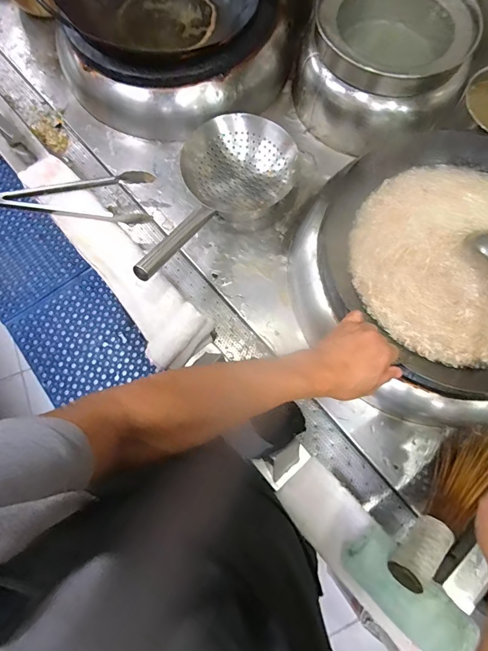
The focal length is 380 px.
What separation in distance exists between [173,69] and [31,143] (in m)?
0.345

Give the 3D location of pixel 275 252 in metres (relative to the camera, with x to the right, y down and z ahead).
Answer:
(0.064, -0.152, 0.773)

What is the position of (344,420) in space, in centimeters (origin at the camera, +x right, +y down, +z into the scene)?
(18.5, 17.2, 70.5)

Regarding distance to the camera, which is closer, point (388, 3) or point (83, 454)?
point (83, 454)

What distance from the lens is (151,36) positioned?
82.4 centimetres

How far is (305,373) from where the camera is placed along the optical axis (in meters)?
0.422

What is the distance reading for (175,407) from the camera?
37.5 centimetres

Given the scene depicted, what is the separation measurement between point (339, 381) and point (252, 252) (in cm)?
40.5

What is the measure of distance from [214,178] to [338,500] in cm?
65.9

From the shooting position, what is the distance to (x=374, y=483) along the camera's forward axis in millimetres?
675

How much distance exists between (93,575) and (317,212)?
2.114 feet

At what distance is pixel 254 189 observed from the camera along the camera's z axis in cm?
77.5

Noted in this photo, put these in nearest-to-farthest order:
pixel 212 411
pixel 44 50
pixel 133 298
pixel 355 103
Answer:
pixel 212 411, pixel 133 298, pixel 355 103, pixel 44 50

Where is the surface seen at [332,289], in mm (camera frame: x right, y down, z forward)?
(148, -62, 634)

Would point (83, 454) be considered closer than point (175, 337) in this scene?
Yes

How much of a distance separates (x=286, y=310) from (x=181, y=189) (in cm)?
36.0

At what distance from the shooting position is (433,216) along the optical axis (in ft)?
2.174

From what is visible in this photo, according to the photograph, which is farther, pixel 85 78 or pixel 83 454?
pixel 85 78

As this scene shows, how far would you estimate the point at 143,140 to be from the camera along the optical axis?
86.3 cm

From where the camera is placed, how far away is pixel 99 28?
79.2cm

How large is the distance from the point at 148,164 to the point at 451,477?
0.843 meters

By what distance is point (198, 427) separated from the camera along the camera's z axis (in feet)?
1.243

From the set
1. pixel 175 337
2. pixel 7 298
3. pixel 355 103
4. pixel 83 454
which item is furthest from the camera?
pixel 7 298
